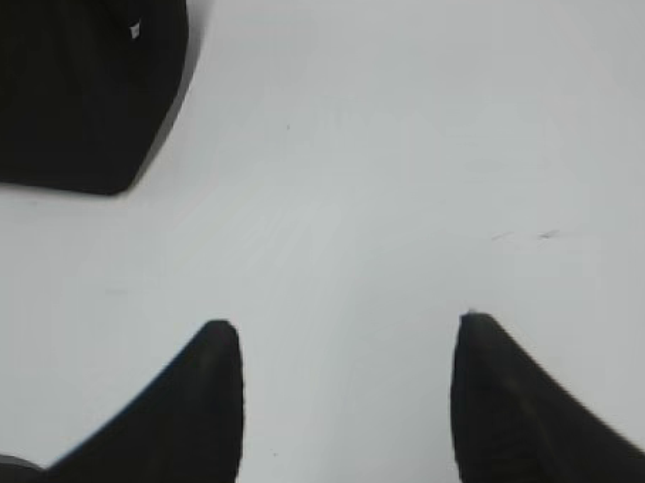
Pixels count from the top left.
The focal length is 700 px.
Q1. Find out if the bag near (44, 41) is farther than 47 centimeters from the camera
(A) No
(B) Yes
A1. A

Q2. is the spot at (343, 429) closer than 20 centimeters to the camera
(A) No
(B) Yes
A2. A

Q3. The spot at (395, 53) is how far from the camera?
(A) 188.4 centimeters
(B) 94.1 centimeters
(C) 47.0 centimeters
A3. C

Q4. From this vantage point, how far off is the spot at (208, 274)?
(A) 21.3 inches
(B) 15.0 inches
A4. B

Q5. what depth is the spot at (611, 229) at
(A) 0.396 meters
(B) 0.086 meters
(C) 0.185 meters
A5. A

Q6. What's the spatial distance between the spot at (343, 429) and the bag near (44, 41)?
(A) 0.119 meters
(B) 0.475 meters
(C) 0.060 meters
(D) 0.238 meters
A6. D

